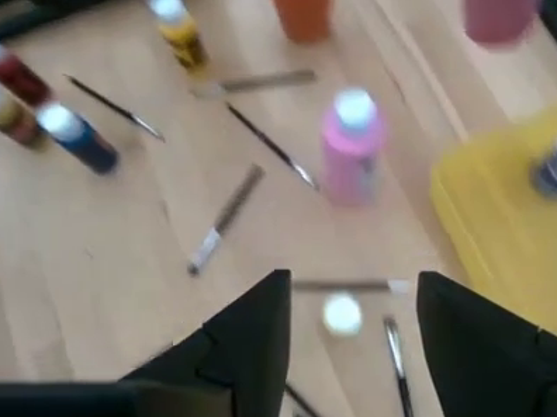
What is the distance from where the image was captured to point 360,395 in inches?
16.50

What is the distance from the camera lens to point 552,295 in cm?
42.0

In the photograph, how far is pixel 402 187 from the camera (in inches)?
18.55

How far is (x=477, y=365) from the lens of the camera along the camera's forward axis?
7.3 centimetres

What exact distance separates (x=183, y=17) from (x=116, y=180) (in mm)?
186

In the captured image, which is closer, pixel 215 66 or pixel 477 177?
pixel 477 177

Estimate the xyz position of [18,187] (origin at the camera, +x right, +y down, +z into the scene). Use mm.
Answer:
(-284, -23, 526)

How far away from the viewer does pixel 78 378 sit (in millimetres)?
457

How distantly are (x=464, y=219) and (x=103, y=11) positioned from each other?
496 mm

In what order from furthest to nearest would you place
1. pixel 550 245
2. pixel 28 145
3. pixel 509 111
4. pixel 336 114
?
pixel 28 145
pixel 509 111
pixel 550 245
pixel 336 114

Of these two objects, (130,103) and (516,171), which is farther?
(130,103)

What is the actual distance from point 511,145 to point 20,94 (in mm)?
538

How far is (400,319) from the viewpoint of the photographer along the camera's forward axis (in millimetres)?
434

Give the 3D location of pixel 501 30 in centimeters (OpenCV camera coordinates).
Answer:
(15.4, -12.3, 30.2)

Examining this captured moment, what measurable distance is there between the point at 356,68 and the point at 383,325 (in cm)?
28.7

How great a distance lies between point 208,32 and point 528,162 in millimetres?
393

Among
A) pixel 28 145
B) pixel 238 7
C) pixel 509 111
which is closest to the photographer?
pixel 509 111

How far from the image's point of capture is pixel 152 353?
0.455 meters

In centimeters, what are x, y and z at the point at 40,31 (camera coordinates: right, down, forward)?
(-29.0, -21.7, 58.5)

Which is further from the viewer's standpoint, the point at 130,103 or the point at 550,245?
the point at 130,103

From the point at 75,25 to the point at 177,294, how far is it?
362 millimetres

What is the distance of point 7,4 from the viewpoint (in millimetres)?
586

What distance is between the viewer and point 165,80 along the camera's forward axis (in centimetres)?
54.3
